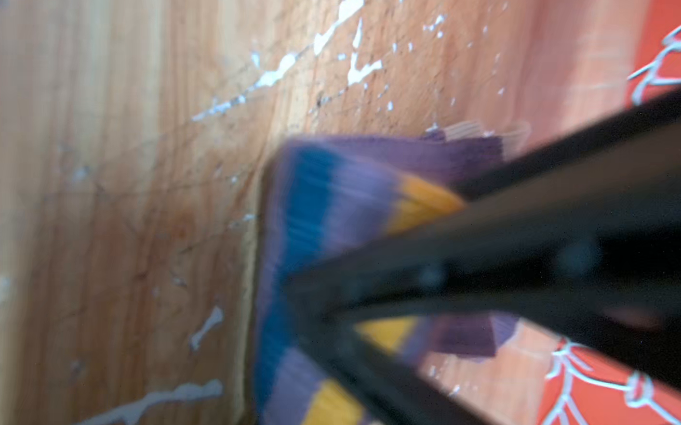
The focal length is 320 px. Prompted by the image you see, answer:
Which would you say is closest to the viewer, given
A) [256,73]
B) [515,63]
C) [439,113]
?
[256,73]

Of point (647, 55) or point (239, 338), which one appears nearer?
point (239, 338)

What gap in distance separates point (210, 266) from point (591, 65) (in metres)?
0.382

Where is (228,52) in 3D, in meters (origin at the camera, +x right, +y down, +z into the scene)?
(-0.024, -0.031, 0.066)

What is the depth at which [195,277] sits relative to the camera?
0.223 feet

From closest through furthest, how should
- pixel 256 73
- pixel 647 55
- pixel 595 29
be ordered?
pixel 256 73
pixel 595 29
pixel 647 55

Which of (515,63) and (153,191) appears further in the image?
(515,63)

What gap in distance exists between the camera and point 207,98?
0.211 feet

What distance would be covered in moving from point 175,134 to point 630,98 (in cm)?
69.7

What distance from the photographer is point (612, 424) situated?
54.0 cm

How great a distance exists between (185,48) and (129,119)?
0.017 m

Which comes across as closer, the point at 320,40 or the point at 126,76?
the point at 126,76

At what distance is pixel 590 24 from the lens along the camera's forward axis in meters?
0.293

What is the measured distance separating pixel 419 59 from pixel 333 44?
4.4 centimetres

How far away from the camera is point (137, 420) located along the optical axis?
0.205 ft

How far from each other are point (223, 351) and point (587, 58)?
366mm

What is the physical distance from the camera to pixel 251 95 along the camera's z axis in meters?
0.072

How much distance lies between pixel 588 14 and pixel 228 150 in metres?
0.329

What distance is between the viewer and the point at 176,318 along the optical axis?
66 millimetres

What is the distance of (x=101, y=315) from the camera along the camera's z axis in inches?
2.16

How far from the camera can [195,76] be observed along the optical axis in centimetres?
6.2

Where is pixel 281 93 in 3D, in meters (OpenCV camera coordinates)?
(-0.015, -0.027, 0.078)

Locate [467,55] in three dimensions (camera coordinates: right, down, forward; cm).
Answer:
(5.2, -6.1, 14.7)
